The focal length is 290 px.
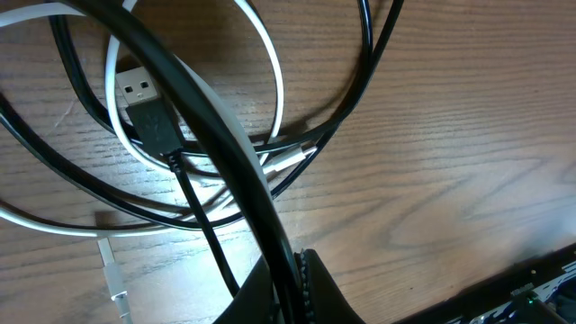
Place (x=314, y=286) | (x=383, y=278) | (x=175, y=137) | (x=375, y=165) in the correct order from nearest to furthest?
(x=314, y=286) < (x=175, y=137) < (x=375, y=165) < (x=383, y=278)

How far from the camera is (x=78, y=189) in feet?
0.402

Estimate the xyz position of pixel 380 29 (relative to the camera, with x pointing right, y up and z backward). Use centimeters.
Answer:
(4.4, 6.5, -14.2)

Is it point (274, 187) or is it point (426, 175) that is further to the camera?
point (426, 175)

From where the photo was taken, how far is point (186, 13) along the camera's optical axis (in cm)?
10.7

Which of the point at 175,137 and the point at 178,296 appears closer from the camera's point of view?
the point at 175,137

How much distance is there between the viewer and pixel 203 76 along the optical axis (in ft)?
0.394

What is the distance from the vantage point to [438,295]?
0.349m

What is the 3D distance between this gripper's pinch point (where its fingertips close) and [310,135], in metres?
0.073

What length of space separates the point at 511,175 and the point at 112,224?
320 millimetres

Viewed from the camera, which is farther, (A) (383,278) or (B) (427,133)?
(A) (383,278)

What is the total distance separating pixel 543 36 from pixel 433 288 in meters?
0.266

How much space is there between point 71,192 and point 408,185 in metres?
0.201

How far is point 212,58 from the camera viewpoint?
11.8 cm

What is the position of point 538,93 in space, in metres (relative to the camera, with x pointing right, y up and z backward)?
(0.190, 0.053, -0.222)

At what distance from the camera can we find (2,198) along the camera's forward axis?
4.45 inches

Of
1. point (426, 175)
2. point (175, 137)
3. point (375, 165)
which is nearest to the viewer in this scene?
point (175, 137)

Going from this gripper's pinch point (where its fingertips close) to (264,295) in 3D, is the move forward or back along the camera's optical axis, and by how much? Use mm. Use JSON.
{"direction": "back", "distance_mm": 31}

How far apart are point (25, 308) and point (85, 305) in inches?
0.94

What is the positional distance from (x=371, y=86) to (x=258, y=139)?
0.219 ft

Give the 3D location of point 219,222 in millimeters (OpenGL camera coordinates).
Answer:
(-39, -33, -159)

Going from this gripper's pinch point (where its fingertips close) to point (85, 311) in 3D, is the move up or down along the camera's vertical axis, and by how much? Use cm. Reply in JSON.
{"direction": "down", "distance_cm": 4.7}

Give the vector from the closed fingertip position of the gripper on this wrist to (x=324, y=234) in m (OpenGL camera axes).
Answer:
(0.024, -0.016, -0.108)

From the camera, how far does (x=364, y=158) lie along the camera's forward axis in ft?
0.597

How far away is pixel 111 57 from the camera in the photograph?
101mm

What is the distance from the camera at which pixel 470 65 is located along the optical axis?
17.8 cm

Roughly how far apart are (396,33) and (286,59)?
60 mm
